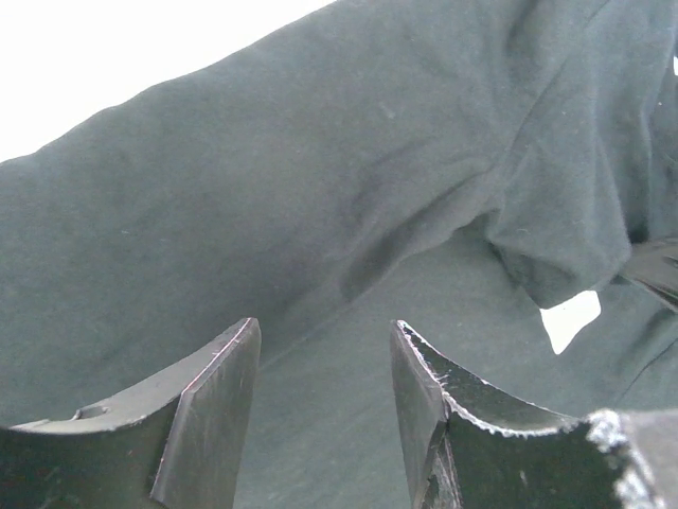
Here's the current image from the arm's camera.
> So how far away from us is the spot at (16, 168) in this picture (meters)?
Roughly 0.147 meters
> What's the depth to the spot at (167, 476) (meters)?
Roughly 0.070 meters
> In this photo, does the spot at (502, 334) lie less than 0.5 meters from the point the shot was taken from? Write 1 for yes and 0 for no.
1
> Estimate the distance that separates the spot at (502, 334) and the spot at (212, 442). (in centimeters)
Roughly 20.1 centimeters
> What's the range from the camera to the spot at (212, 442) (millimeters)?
Roughly 94 millimeters
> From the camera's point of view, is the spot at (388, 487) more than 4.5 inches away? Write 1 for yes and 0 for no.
1
